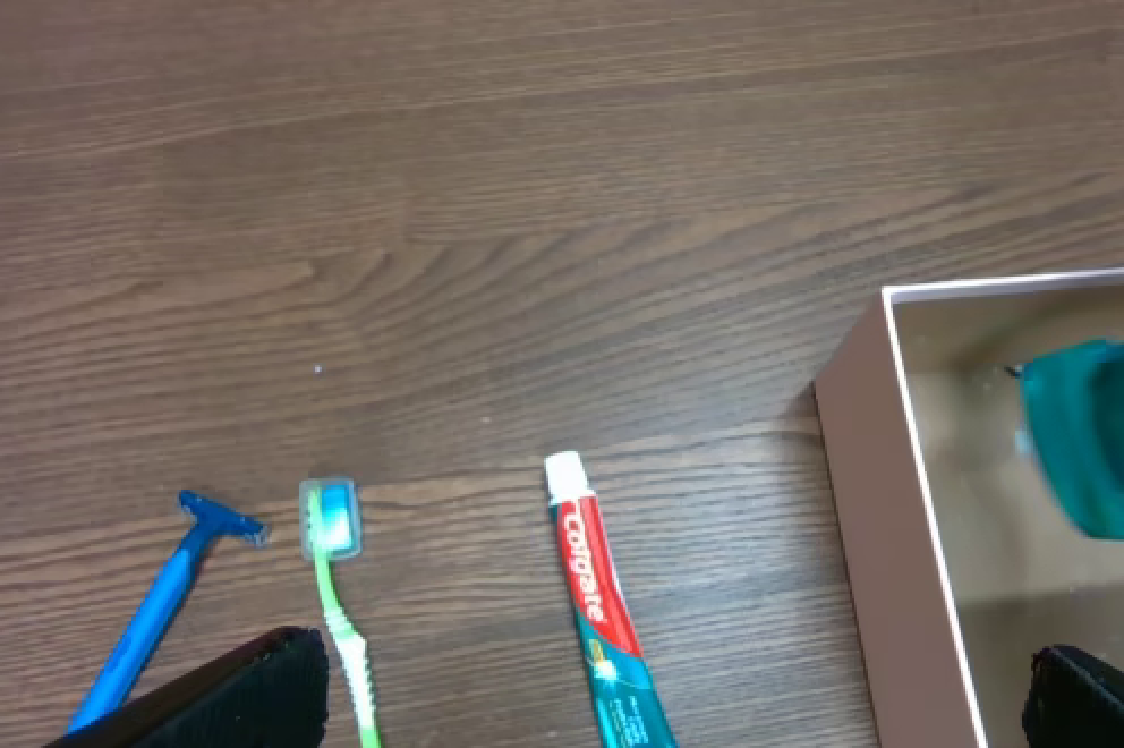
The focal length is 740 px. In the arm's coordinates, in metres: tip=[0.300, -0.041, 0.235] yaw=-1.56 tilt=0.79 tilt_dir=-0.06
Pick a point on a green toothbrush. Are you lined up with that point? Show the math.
Green toothbrush: pixel (325, 495)
Going straight down, the gripper lands at: (627, 663)
Error right in the image ≈ -0.136 m
Error up in the image ≈ 0.068 m
Image right, in the arm's axes = (cos(yaw), sin(yaw)) = (cos(-1.56), sin(-1.56)) = (0.011, -1.000)
Image up, in the arm's axes = (-sin(yaw), cos(yaw)) = (1.000, 0.011)
Move = error right × image right + error up × image up = -0.136 × (0.011, -1.000) + 0.068 × (1.000, 0.011) = (0.067, 0.137) m
New position = tip + move = (0.300, -0.041) + (0.067, 0.137) = (0.367, 0.096) m
Distance to move = √(0.067² + 0.137²) = 0.153 m
Lined up (within 0.02 m)? 0.153 ≥ 0.02, so no
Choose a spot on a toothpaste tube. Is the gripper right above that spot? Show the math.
Toothpaste tube: pixel (637, 740)
Going straight down, the gripper lands at: (627, 663)
Error right in the image ≈ 0.006 m
Error up in the image ≈ -0.030 m
Image right, in the arm's axes = (cos(yaw), sin(yaw)) = (cos(-1.56), sin(-1.56)) = (0.011, -1.000)
Image up, in the arm's axes = (-sin(yaw), cos(yaw)) = (1.000, 0.011)
Move = error right × image right + error up × image up = 0.006 × (0.011, -1.000) + (-0.030) × (1.000, 0.011) = (-0.030, -0.006) m
New position = tip + move = (0.300, -0.041) + (-0.030, -0.006) = (0.270, -0.047) m
Distance to move = √((-0.030)² + (-0.006)²) = 0.031 m
Lined up (within 0.02 m)? 0.031 ≥ 0.02, so no
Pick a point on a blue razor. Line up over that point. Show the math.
Blue razor: pixel (214, 520)
Going straight down, the gripper lands at: (627, 663)
Error right in the image ≈ -0.183 m
Error up in the image ≈ 0.056 m
Image right, in the arm's axes = (cos(yaw), sin(yaw)) = (cos(-1.56), sin(-1.56)) = (0.011, -1.000)
Image up, in the arm's axes = (-sin(yaw), cos(yaw)) = (1.000, 0.011)
Move = error right × image right + error up × image up = -0.183 × (0.011, -1.000) + 0.056 × (1.000, 0.011) = (0.054, 0.184) m
New position = tip + move = (0.300, -0.041) + (0.054, 0.184) = (0.354, 0.143) m
Distance to move = √(0.054² + 0.184²) = 0.192 m
Lined up to begin with (within 0.02 m)? 0.192 ≥ 0.02, so no
